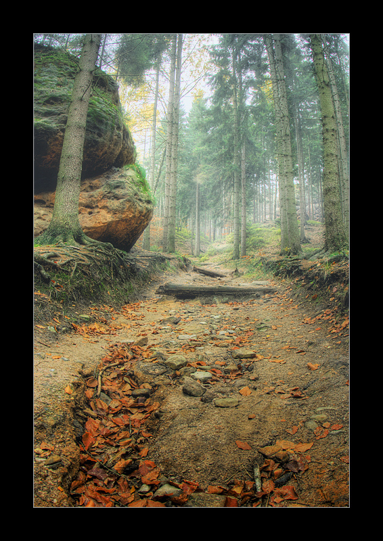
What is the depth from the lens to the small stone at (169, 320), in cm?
454.5
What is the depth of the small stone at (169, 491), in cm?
130.9
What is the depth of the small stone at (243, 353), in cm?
298.1
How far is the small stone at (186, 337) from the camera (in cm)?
377.7
